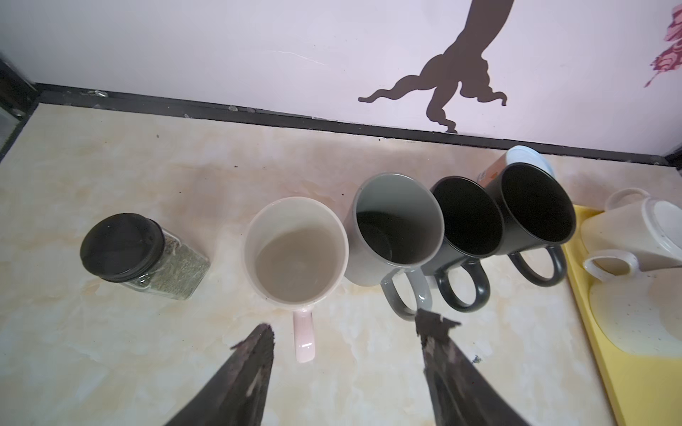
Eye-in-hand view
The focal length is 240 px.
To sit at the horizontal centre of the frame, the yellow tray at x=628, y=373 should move left.
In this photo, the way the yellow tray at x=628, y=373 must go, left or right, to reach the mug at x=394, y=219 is left.
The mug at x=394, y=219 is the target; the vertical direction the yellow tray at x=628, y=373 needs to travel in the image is up.
